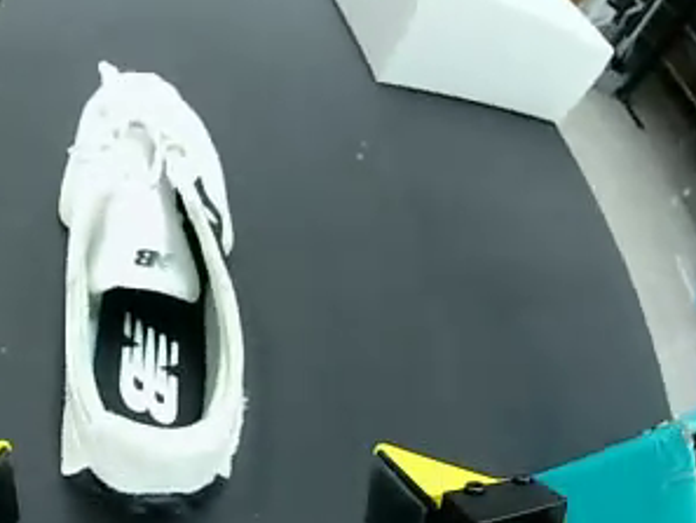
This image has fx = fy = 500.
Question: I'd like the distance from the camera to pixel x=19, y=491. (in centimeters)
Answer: 20.1 cm

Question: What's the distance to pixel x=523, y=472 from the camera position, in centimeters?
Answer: 34.0 cm

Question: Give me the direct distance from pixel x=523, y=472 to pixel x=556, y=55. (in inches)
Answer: 17.6 in

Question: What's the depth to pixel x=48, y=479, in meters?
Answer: 0.212 m

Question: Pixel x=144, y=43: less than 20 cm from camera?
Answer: no

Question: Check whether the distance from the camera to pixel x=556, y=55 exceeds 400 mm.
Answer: yes

